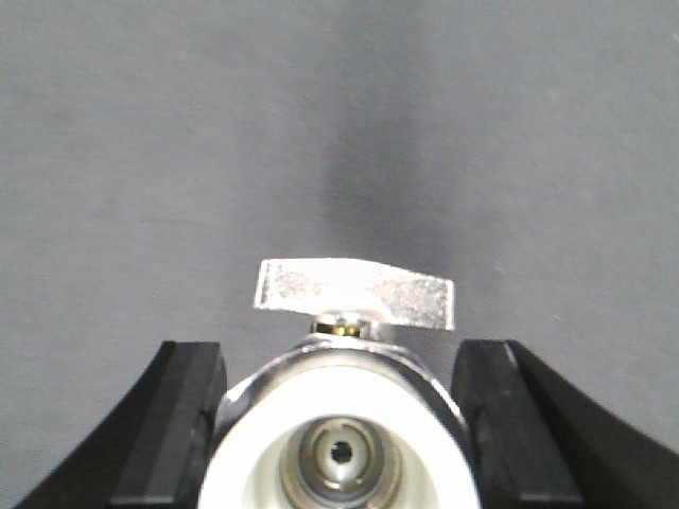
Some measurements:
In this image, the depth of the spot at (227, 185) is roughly 34 cm.
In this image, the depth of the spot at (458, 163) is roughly 34 cm.
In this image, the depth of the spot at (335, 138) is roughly 34 cm.
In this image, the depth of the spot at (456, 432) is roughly 10 cm.
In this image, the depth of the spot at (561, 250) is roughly 33 cm.
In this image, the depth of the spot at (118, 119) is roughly 35 cm.
